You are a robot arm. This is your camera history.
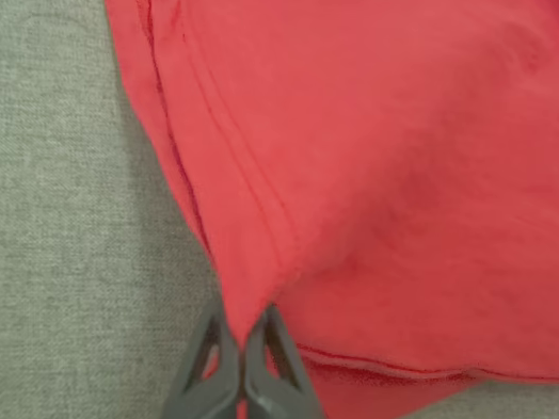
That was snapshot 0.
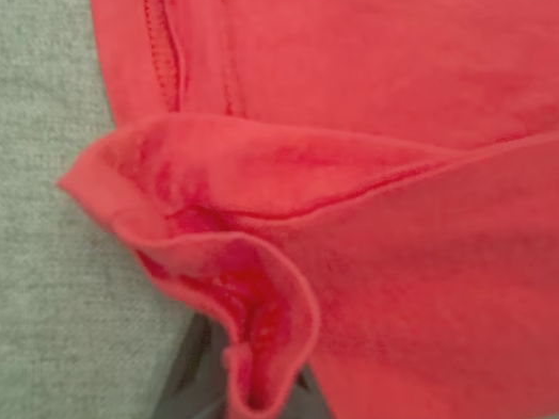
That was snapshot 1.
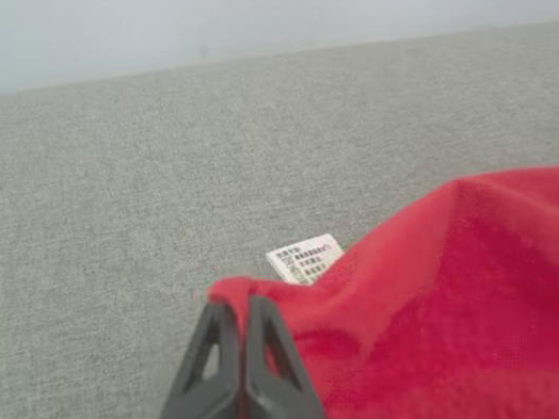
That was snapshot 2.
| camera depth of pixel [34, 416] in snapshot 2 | 0.133 metres. |
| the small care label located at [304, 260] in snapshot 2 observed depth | 0.184 metres. |
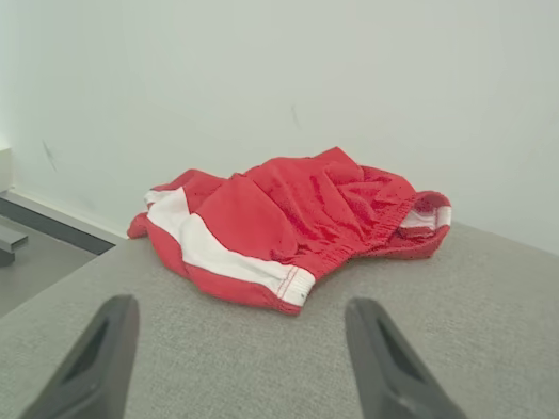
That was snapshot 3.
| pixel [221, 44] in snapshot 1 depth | 0.125 metres. |
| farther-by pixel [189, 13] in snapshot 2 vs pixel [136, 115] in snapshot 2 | 0.198 metres. |
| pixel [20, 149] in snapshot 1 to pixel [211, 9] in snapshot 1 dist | 0.056 metres. |
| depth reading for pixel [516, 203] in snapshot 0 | 0.214 metres. |
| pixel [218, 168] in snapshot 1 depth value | 0.098 metres. |
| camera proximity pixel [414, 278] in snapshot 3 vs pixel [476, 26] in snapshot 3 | Pixel [414, 278] in snapshot 3. |
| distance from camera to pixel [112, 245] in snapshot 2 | 0.185 metres. |
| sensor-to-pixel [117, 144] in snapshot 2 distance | 0.240 metres. |
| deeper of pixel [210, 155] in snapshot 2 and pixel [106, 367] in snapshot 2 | Pixel [210, 155] in snapshot 2. |
